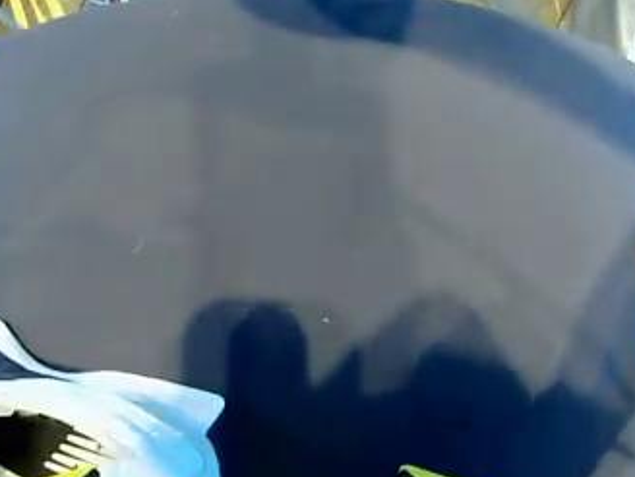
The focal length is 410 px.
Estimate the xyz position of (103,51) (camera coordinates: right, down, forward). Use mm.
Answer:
(-159, -158, 271)

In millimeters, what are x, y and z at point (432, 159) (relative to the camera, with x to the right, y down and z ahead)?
(76, -53, 259)

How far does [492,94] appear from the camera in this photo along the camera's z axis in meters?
0.284

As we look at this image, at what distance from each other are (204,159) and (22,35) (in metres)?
0.251

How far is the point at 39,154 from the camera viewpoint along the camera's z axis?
0.240 meters

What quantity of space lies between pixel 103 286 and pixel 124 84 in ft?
0.493

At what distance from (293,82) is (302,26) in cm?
6.0

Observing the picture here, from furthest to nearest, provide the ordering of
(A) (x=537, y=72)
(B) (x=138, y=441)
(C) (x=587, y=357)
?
1. (A) (x=537, y=72)
2. (C) (x=587, y=357)
3. (B) (x=138, y=441)

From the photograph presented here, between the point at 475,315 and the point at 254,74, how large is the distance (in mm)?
211

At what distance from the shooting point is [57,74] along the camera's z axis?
26.3 centimetres

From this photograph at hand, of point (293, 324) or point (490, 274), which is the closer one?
point (293, 324)

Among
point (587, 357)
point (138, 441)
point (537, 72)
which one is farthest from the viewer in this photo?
point (537, 72)

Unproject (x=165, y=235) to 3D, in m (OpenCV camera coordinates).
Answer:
(-0.088, -0.003, 0.228)

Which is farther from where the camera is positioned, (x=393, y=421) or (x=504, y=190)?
(x=504, y=190)

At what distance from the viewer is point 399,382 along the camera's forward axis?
214 mm

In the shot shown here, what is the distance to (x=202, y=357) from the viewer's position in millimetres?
209

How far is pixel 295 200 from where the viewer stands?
241 millimetres

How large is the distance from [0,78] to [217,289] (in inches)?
11.14

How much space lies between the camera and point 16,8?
131.9cm

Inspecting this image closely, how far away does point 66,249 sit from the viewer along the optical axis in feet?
0.724

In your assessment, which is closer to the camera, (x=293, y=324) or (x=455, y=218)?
(x=293, y=324)

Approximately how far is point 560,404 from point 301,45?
0.301m

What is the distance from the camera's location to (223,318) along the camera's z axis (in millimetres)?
216
